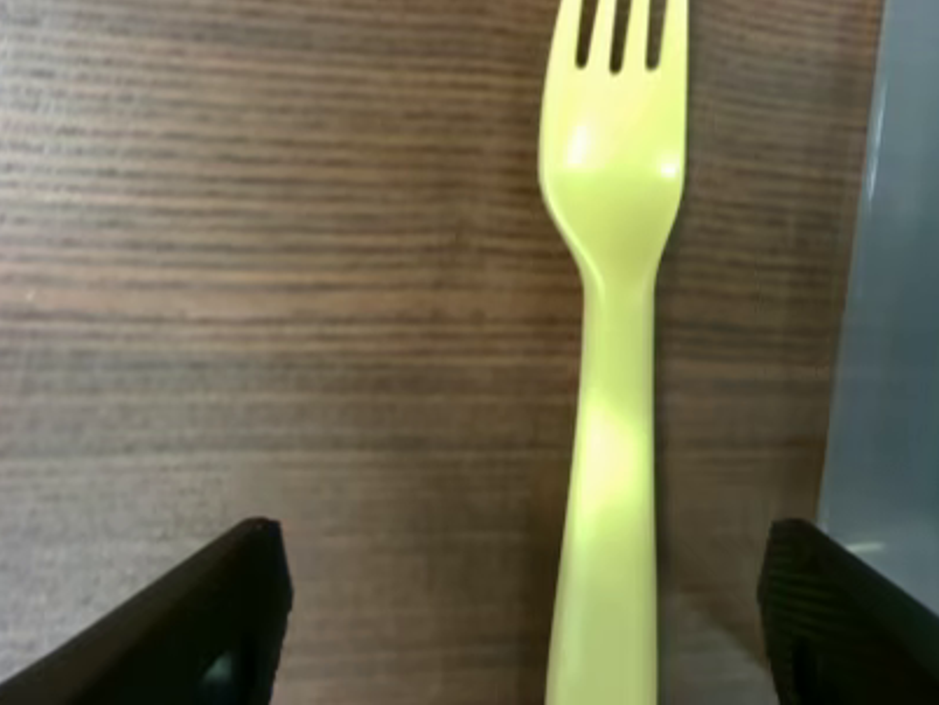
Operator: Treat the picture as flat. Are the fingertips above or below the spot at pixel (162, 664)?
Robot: above
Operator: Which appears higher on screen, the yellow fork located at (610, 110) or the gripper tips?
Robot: the yellow fork located at (610, 110)
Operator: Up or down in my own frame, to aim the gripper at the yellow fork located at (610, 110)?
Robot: up
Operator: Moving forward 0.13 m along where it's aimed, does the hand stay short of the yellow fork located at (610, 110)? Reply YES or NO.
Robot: NO
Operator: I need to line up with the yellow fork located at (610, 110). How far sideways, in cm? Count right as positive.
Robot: 1.4
